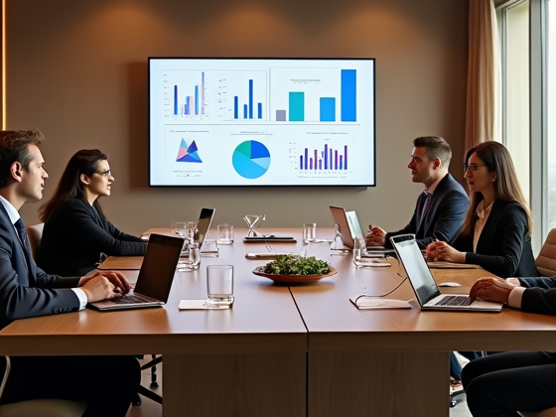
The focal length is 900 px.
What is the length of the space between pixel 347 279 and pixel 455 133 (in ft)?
18.7

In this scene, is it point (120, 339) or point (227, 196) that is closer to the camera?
point (120, 339)

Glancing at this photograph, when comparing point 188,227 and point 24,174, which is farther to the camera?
point 188,227

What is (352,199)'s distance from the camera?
904 centimetres

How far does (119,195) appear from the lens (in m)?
8.94

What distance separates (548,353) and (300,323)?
42.5 inches

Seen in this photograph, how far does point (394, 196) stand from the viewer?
355 inches

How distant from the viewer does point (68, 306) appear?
280cm

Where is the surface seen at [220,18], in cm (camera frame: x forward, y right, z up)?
(884, -56, 188)

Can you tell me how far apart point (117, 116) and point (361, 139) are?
2.43 m

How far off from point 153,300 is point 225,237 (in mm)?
2374

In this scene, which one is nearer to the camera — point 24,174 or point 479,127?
point 24,174

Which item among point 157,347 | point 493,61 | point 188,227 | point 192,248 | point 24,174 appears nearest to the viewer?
point 157,347

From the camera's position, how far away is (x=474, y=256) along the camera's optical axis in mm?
4174

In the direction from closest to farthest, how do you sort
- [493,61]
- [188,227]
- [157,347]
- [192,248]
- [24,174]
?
[157,347] < [24,174] < [192,248] < [188,227] < [493,61]

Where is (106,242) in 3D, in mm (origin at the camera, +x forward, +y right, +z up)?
(4529, -855, -170)

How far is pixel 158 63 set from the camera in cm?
878

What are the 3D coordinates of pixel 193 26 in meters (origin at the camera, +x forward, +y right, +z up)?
(8.83, -0.83, 1.79)

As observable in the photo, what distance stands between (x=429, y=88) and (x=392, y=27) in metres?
0.72

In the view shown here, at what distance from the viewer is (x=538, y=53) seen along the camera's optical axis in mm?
8257

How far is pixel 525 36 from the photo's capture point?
872cm

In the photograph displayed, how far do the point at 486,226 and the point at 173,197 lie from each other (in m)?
5.07

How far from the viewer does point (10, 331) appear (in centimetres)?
246
